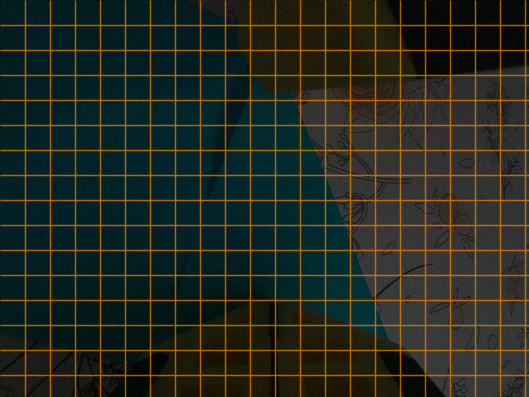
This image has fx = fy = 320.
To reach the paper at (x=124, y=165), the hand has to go left.
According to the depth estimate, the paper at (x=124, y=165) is 0.09 meters from the camera.
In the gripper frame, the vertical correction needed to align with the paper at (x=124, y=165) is 0.04 meters up.
